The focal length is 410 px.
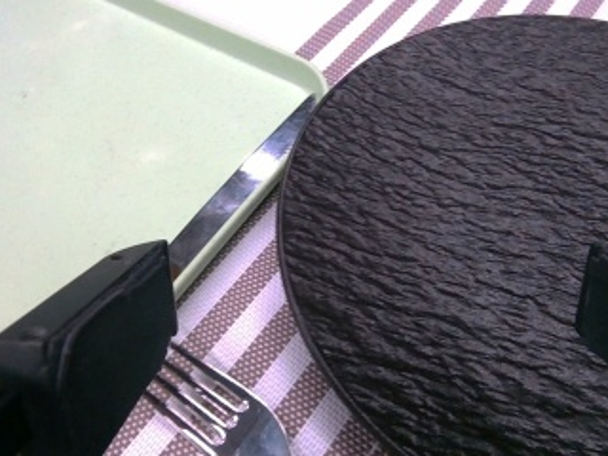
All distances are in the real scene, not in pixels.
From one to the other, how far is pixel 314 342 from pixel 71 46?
0.242 metres

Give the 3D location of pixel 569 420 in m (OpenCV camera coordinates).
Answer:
(0.079, 0.058, 0.116)

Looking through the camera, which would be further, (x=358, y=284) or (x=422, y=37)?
(x=422, y=37)

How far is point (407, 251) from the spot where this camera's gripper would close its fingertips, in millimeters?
48

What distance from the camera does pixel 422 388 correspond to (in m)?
0.125

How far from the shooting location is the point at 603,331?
0.263 feet

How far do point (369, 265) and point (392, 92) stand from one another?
85 millimetres

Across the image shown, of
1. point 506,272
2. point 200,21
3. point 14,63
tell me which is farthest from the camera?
point 14,63

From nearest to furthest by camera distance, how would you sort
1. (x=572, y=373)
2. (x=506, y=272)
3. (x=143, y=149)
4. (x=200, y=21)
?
(x=572, y=373)
(x=506, y=272)
(x=143, y=149)
(x=200, y=21)

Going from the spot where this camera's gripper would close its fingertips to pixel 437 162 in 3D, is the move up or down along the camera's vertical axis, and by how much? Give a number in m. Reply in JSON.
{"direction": "up", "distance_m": 0.034}

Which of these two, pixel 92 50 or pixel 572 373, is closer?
pixel 572 373

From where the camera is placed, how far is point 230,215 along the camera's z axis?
0.174 meters

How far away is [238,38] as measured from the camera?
0.223 m

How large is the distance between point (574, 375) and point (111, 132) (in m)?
0.227

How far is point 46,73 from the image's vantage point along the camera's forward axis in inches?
9.87

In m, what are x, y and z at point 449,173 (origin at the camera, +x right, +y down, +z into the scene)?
(0.061, -0.023, 0.170)

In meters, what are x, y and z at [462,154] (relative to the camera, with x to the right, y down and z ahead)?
(0.069, -0.032, 0.173)

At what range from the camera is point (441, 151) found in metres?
0.175

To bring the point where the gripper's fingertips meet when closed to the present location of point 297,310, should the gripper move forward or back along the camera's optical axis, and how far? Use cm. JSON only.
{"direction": "forward", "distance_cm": 2.5}

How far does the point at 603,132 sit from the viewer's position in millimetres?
167

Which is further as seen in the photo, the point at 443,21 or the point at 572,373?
the point at 443,21

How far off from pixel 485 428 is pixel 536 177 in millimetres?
102

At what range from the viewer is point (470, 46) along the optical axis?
0.625 ft

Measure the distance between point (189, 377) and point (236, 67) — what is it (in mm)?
157

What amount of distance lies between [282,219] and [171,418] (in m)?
0.081

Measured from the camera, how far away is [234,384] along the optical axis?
0.496 feet

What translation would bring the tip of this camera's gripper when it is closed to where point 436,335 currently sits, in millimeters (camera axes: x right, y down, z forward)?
(27, 30, 25)
